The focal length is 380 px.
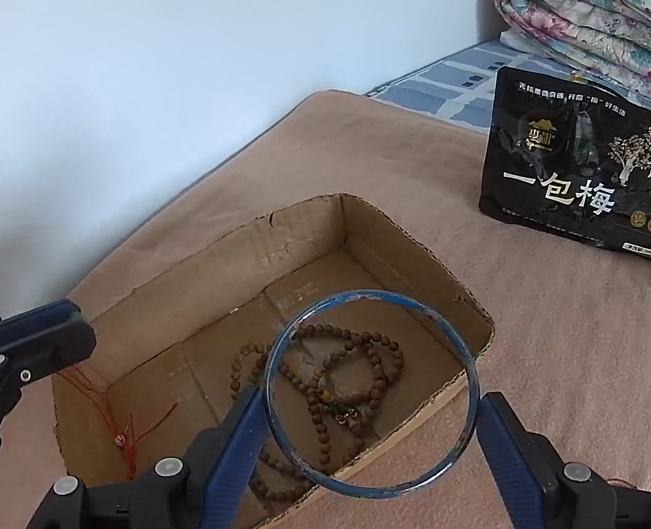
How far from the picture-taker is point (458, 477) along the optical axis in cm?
19.4

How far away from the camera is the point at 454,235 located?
1.093ft

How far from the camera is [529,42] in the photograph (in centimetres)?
76.4

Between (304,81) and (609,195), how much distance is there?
0.430 meters

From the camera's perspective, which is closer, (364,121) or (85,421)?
(85,421)

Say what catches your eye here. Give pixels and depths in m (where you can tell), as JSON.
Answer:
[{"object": "thin blue bangle", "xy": [369, 300]}, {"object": "pink blanket", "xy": [613, 359], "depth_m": 0.225}, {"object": "black snack bag", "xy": [600, 186], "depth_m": 0.272}]

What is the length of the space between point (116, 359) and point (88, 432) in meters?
0.065

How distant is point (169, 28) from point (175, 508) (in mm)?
428

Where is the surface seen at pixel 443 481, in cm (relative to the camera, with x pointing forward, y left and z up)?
(19.4, -6.9, -13.0)

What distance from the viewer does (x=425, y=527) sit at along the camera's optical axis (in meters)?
0.176

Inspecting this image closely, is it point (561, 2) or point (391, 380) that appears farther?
point (561, 2)

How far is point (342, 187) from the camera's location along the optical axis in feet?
1.297

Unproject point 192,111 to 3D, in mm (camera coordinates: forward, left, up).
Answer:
(406, 161, 182)

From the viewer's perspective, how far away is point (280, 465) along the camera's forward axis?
0.683ft

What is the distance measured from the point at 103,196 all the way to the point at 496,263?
0.404 m

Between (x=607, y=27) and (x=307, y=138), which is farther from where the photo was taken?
(x=607, y=27)

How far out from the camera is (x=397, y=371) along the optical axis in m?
0.240

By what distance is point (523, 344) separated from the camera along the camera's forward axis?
0.819 ft
